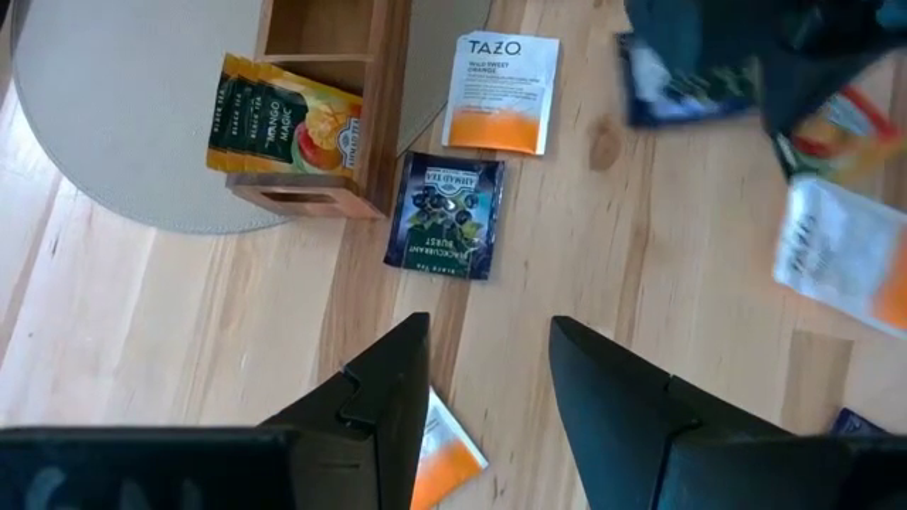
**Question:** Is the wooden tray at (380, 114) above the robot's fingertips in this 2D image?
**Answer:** yes

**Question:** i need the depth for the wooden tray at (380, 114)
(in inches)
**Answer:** 11 inches

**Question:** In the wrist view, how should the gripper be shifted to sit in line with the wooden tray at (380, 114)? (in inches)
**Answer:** left 2 inches / up 2 inches

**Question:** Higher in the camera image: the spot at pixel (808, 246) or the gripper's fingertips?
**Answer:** the spot at pixel (808, 246)

